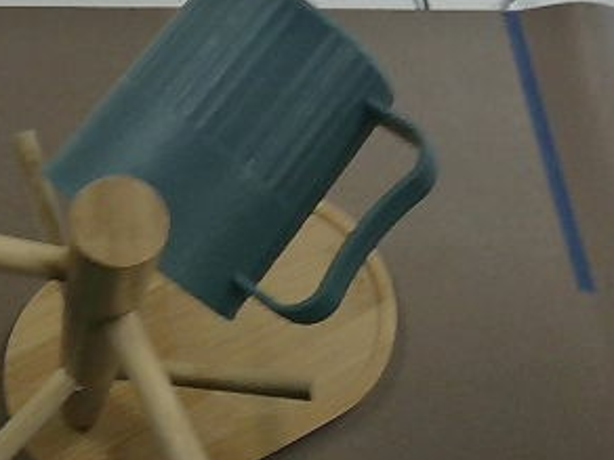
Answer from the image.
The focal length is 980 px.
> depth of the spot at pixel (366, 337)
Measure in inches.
About 21.4 in.
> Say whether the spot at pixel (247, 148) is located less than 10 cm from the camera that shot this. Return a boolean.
False
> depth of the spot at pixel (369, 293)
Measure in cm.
About 55.2 cm.
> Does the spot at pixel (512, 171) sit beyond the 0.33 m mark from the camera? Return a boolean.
True
